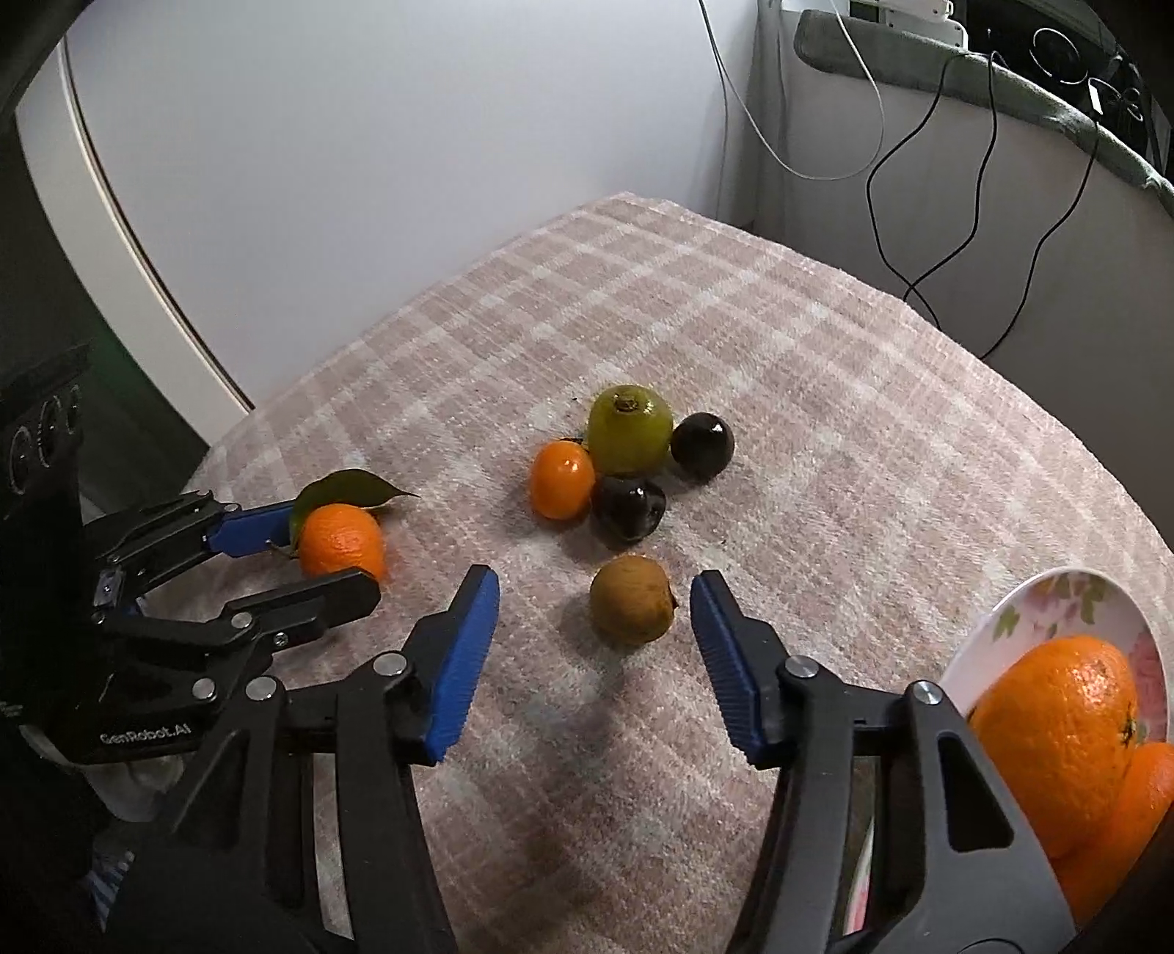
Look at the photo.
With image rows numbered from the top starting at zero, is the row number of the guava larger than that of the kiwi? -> No.
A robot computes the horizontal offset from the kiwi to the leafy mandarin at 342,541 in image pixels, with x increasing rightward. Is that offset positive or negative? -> Negative.
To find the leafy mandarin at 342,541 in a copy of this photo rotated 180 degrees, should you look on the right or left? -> Right.
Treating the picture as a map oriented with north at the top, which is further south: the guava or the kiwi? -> The kiwi.
